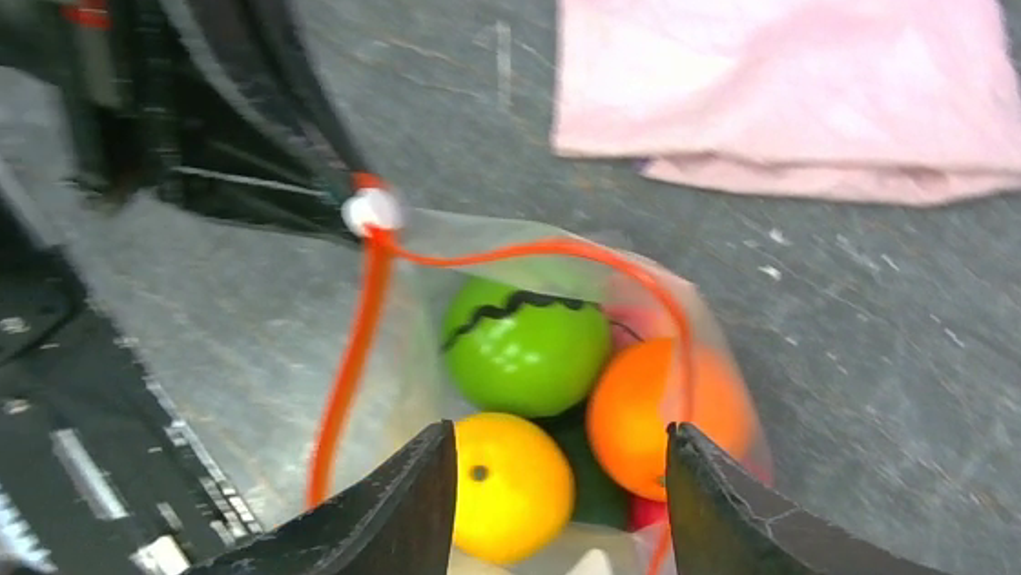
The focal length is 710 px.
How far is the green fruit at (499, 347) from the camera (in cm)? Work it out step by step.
True span ~ 7.9 cm
Edges: (443, 335), (600, 371)
Span in the image = sqrt((600 - 443)**2 + (371 - 335)**2) = 161 px
Distance = focal length * true span / span in the image = 710 * 7.9 / 161 = 34.8 cm
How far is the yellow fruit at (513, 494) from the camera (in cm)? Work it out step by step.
True span ~ 6.1 cm
Edges: (513, 561), (515, 417)
Span in the image = sqrt((515 - 513)**2 + (561 - 417)**2) = 144 px
Distance = focal length * true span / span in the image = 710 * 6.1 / 144 = 30.1 cm
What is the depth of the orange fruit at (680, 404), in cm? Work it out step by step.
True span ~ 8.0 cm
Edges: (594, 450), (738, 375)
Span in the image = sqrt((738 - 594)**2 + (450 - 375)**2) = 162 px
Distance = focal length * true span / span in the image = 710 * 8.0 / 162 = 35.1 cm
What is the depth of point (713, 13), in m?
0.476
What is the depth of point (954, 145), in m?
0.440
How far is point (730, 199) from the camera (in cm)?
46.6
